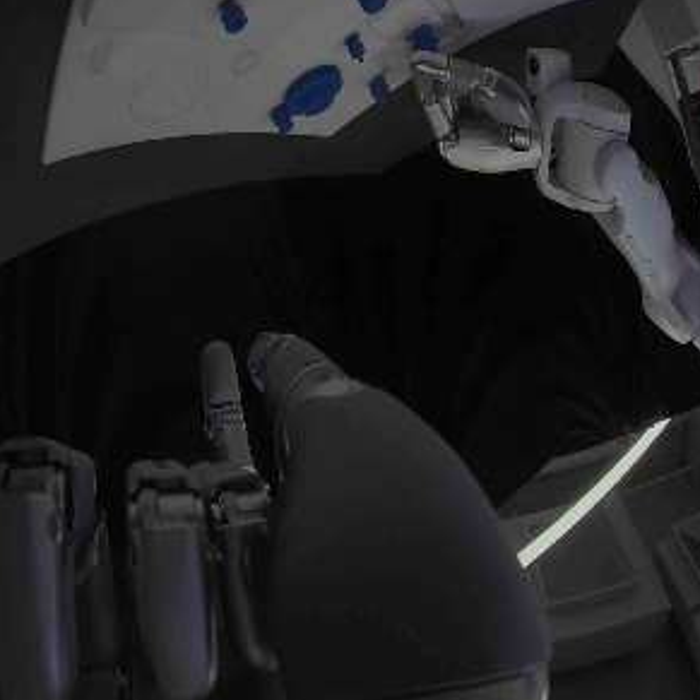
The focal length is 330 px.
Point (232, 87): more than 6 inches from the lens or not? Yep.
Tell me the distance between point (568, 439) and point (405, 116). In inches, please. Approximately 51.3 inches.
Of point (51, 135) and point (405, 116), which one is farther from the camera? Point (405, 116).
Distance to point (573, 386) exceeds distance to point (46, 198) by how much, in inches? Approximately 38.9 inches.
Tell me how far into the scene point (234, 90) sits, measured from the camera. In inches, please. Approximately 10.0 inches.
